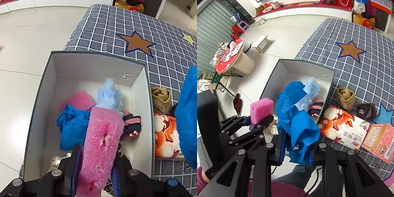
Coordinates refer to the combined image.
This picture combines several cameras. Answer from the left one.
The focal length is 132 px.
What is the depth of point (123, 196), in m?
0.066
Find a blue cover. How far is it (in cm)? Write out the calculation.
Pixel: (71, 127)
Opposite edges: (65, 150), (75, 108)
Size in the image = √((75 - 65)² + (150 - 108)²) = 43 px
True size ≈ 8.2 cm
Distance from the camera = focal length · true size / size in the image = 132 · 8.2 / 43 = 25.2 cm
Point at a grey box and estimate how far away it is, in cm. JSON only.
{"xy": [35, 118], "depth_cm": 19.9}
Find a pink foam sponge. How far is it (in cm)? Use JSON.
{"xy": [100, 150], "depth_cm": 7.7}
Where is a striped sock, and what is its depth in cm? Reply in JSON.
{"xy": [131, 121], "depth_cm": 25.1}
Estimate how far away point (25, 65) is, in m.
1.001
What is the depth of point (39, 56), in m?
1.041
